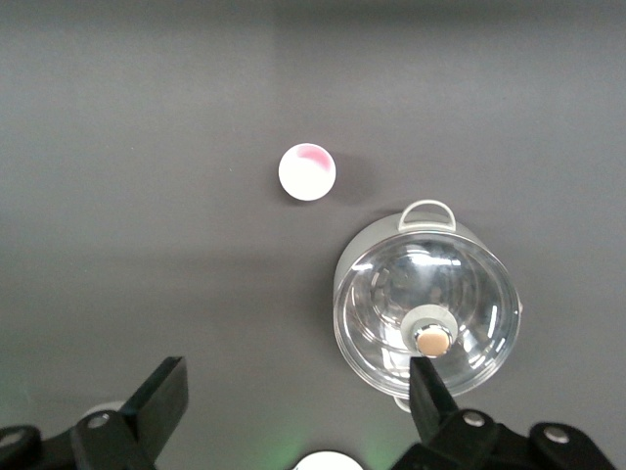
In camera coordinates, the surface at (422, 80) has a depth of 0.548 m.
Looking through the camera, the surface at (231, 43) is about 0.557 m away.
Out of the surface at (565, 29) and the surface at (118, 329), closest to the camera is the surface at (565, 29).
